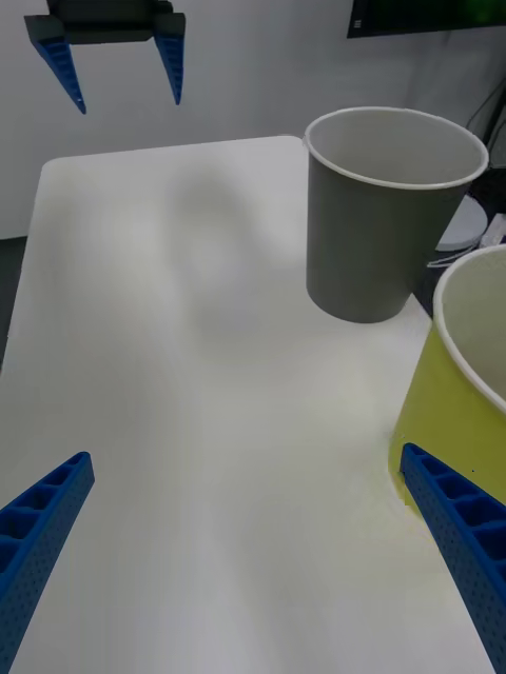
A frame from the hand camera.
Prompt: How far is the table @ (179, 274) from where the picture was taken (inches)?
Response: 26.5 inches

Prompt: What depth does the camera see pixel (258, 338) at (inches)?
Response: 23.1 inches

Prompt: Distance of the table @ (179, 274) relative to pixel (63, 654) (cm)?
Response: 49.9 centimetres

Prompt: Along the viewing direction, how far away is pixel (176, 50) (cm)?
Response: 47.7 centimetres

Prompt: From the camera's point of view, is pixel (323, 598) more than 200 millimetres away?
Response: Yep

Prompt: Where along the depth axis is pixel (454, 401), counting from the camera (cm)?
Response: 28.6 centimetres

